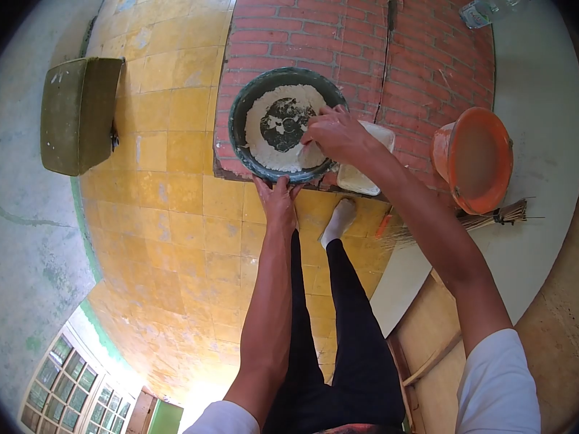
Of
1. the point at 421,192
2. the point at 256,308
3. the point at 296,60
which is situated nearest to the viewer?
the point at 421,192

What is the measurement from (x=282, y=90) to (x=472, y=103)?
1.837 ft

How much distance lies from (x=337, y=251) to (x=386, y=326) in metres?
0.525

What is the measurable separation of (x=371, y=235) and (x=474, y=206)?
2.222 feet

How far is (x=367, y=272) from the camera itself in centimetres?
114.1

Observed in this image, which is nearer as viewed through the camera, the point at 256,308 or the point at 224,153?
the point at 256,308

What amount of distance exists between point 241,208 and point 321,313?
0.784 m

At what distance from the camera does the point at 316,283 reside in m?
1.177

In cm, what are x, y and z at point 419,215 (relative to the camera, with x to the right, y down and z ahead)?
(18.1, -0.4, 27.2)

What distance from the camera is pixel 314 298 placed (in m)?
1.216

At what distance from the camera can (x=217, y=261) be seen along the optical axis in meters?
1.124

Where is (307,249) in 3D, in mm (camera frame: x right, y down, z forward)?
(89, 160, 1101)

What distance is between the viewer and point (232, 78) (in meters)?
0.453

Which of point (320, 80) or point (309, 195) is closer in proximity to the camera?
point (320, 80)

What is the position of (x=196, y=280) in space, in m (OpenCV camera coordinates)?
(-0.543, 0.363, 1.172)

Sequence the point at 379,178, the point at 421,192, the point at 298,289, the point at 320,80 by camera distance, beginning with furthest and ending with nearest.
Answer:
the point at 298,289 > the point at 320,80 > the point at 379,178 > the point at 421,192

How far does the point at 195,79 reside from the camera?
769 millimetres

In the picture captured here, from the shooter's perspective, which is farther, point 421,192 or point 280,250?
point 280,250

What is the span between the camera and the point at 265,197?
1.469ft

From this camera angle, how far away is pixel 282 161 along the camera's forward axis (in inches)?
20.51

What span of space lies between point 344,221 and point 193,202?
2.366 ft

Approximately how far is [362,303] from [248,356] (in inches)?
18.43

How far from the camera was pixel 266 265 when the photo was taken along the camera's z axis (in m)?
0.384
